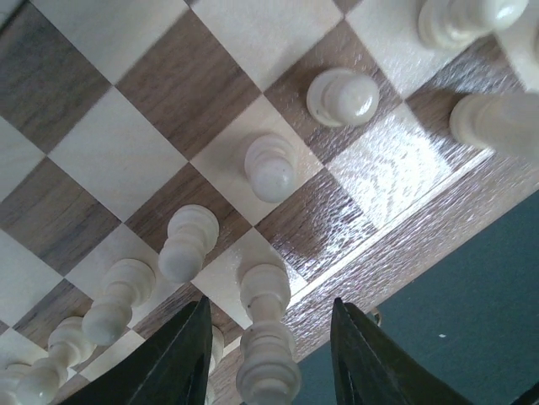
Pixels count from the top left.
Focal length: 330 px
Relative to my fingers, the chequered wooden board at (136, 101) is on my left.
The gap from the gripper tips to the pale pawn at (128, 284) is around 4.7 cm.
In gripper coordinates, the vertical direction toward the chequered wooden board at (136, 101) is up.
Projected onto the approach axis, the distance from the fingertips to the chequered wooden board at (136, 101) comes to 2.7 cm.
